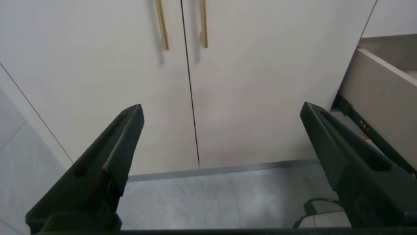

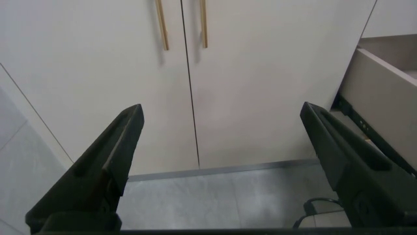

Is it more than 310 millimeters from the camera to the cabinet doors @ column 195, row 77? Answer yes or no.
Yes.
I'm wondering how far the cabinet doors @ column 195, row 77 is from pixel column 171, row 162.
346 millimeters.
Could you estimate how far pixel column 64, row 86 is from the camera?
488 millimeters.
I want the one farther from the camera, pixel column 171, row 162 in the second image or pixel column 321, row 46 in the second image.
Pixel column 171, row 162 in the second image.
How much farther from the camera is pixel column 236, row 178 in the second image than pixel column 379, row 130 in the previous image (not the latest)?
387 millimeters.
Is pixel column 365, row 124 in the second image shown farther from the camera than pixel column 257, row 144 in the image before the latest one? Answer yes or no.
No.
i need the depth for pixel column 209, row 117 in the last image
611 millimeters.
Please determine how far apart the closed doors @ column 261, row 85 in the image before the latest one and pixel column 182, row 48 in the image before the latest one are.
224 millimeters.
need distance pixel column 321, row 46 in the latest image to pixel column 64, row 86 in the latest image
614 millimeters.
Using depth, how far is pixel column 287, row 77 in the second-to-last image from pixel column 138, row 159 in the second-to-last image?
526 millimeters.
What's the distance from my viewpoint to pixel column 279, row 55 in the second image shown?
501 millimeters.
